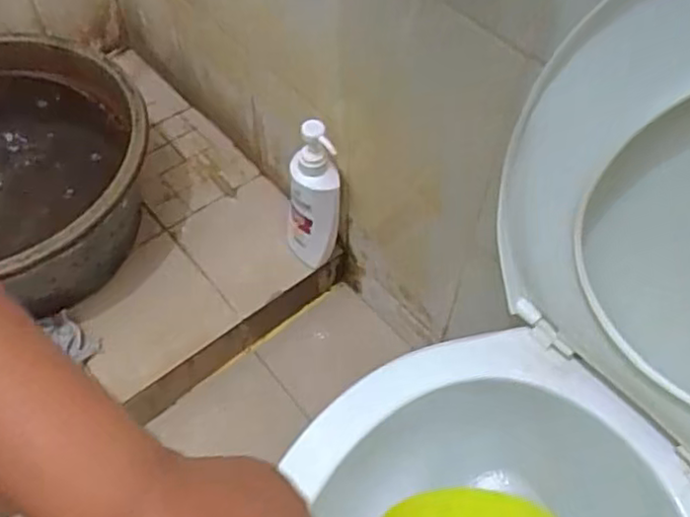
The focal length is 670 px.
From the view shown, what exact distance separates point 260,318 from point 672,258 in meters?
0.592

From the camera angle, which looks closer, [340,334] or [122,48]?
[340,334]

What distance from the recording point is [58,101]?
102.7cm

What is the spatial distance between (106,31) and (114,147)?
0.370 meters

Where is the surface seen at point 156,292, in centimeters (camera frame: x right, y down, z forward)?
(-28.2, 5.1, 100.9)

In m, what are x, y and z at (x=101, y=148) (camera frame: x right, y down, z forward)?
(-0.373, -0.168, 1.031)

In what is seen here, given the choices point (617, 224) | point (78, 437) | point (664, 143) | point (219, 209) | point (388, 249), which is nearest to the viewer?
point (78, 437)

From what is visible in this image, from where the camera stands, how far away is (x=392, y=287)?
985mm

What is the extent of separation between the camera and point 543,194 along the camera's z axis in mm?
555

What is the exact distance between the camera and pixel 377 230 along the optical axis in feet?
3.142

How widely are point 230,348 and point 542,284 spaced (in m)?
0.533

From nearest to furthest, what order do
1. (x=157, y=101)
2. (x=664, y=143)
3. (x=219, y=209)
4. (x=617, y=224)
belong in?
1. (x=664, y=143)
2. (x=617, y=224)
3. (x=219, y=209)
4. (x=157, y=101)

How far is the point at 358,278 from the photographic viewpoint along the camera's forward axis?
3.469ft

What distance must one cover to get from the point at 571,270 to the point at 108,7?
1026 mm

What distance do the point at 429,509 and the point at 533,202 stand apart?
0.918 ft

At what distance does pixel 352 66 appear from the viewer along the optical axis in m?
0.792

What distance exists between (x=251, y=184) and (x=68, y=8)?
1.709ft

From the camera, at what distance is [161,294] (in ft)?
3.295

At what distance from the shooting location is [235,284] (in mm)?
991

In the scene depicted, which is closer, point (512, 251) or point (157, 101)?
point (512, 251)

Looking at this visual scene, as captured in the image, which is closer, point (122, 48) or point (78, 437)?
point (78, 437)

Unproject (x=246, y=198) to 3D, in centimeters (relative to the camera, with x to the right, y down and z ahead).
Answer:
(-16.0, -9.7, 109.2)

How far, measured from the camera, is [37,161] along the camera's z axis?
3.432ft
